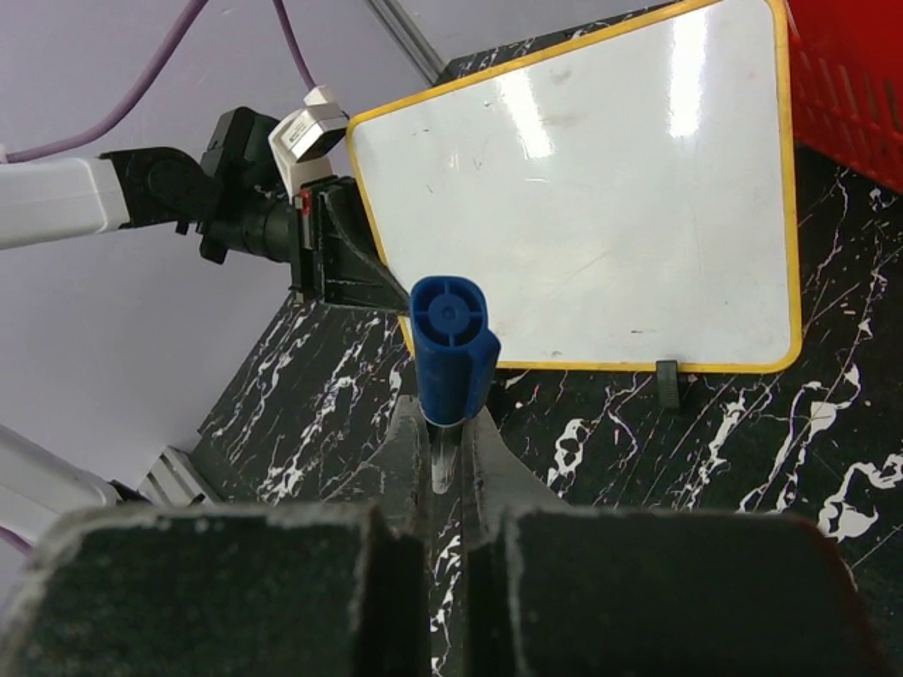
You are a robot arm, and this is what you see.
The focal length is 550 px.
The red basket has a depth from the camera of 283 mm.
From the viewpoint of this photo, the blue-capped marker is 96 mm away.
To fit around the blue-capped marker, the fingers should spread 15 mm.
Along the camera's viewing axis, the whiteboard near (600, 177) is 337 mm out.
